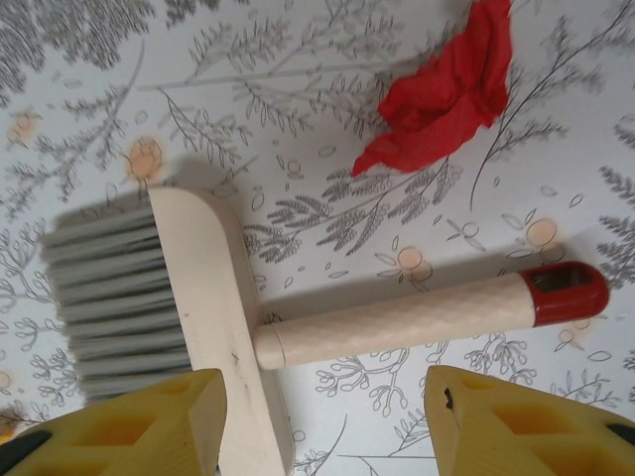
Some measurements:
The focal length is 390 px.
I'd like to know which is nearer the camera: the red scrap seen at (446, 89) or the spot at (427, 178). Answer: The red scrap seen at (446, 89)
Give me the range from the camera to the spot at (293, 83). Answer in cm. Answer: About 17.6 centimeters
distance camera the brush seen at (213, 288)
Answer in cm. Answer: About 16.5 centimeters
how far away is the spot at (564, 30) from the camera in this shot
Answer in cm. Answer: About 16.1 centimeters
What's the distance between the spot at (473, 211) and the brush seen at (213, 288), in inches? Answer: About 4.7 inches
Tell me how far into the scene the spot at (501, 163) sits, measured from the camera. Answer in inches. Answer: About 6.6 inches
